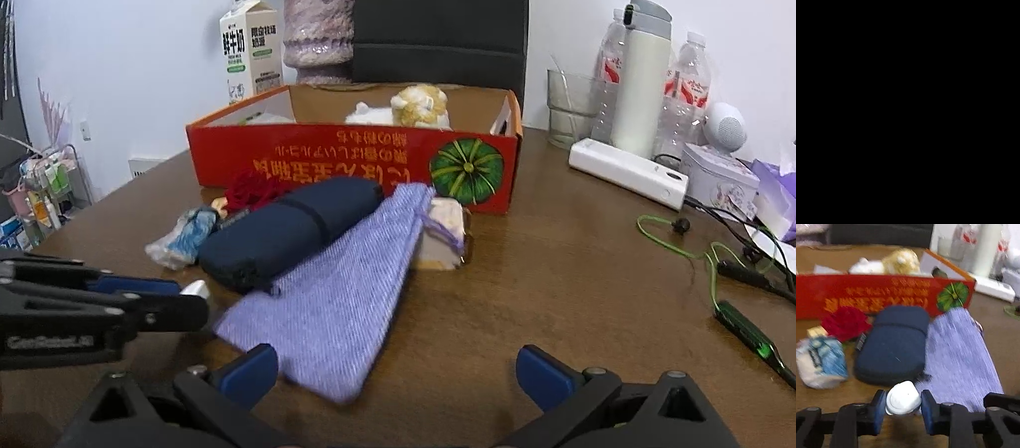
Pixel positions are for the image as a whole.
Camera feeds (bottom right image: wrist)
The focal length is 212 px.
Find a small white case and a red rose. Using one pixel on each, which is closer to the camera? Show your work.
Small white case: pixel (902, 399), depth ≈ 13.7 cm
Red rose: pixel (847, 323), depth ≈ 24.5 cm
Compare the depths: 13.7 < 24.5
Closer: small white case
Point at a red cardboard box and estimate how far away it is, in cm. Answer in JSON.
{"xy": [866, 298], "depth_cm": 29.1}
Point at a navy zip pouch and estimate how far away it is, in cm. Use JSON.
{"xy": [892, 346], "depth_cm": 21.5}
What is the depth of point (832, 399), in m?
0.18
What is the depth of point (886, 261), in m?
0.39
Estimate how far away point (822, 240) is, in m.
0.48
